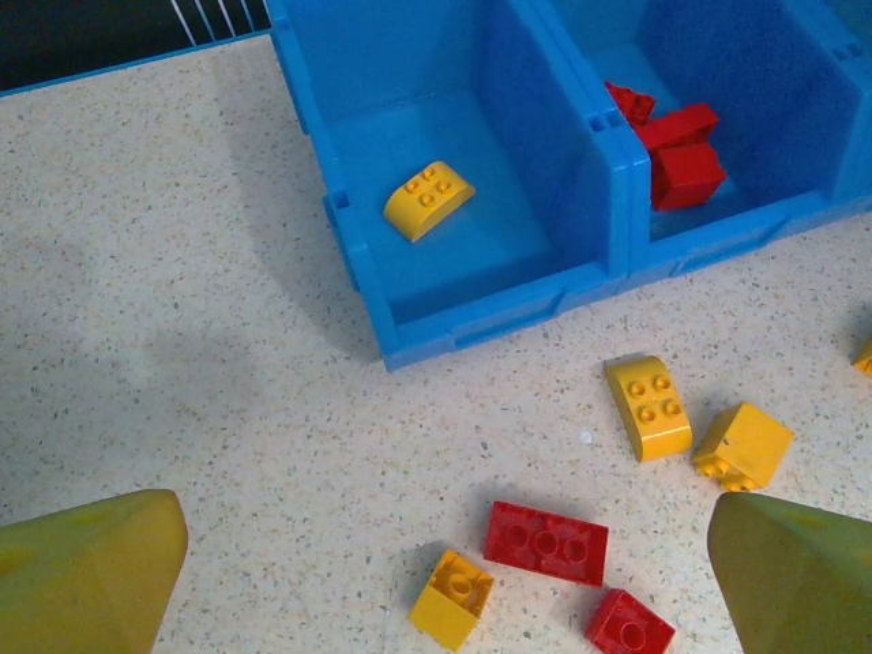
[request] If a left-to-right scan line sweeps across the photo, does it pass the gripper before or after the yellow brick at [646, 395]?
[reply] Before.
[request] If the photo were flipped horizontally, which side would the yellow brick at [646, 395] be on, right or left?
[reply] Left.
